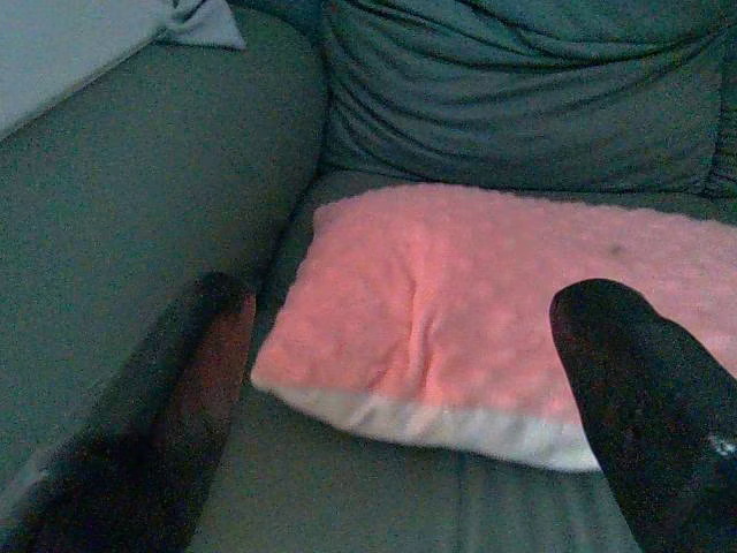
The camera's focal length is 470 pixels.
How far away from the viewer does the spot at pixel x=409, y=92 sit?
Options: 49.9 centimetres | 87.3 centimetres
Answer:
49.9 centimetres
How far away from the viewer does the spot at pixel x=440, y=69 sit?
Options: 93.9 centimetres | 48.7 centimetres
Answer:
48.7 centimetres
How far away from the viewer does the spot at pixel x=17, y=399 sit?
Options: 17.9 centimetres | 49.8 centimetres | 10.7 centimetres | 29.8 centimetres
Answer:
17.9 centimetres
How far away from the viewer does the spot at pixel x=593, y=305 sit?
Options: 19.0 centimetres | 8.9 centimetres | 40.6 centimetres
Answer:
8.9 centimetres
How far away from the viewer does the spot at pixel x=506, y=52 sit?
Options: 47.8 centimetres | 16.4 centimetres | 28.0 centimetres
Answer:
47.8 centimetres
